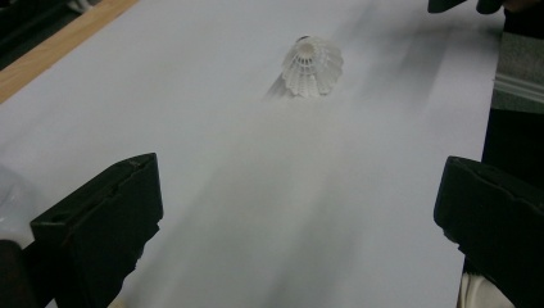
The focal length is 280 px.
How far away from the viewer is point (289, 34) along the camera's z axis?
0.365 meters

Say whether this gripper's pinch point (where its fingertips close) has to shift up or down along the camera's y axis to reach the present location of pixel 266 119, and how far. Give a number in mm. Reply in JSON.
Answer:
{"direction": "up", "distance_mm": 44}

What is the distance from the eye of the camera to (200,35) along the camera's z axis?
1.234ft

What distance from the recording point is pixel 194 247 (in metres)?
0.227

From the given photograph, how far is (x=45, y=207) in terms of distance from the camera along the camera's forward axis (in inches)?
9.98

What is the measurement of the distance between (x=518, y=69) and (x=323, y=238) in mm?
1384

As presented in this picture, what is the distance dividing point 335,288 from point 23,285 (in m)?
0.198

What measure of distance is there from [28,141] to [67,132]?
0.130ft

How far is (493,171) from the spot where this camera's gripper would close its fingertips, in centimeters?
6.4

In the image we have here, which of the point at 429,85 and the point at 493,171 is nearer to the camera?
the point at 493,171

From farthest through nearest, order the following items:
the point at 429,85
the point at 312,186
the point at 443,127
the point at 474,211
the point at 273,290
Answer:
the point at 429,85
the point at 443,127
the point at 312,186
the point at 273,290
the point at 474,211

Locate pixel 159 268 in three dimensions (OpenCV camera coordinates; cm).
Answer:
(-8.9, 9.1, 22.0)

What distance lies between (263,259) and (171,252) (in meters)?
0.076

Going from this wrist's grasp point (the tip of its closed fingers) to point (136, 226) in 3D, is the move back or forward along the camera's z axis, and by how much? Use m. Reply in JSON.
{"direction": "back", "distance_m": 0.038}

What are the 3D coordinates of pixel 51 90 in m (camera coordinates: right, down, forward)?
(-0.269, -0.078, 0.337)

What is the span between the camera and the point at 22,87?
342 millimetres

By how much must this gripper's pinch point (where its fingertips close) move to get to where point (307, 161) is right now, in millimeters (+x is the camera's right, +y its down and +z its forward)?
(24, -1, 151)

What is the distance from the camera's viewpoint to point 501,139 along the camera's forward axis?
1.032 ft

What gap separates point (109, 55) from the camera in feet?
1.196

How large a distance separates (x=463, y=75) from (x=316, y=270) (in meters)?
0.272

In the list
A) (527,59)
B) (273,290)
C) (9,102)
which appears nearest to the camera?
(273,290)

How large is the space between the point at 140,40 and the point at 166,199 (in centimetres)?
24.9

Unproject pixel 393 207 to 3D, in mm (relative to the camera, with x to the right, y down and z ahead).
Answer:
(103, 45, 237)

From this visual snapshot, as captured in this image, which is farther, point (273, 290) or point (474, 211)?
point (273, 290)

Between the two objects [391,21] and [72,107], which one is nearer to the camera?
[72,107]

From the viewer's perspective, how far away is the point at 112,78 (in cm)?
34.1

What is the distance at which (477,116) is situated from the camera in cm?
28.1
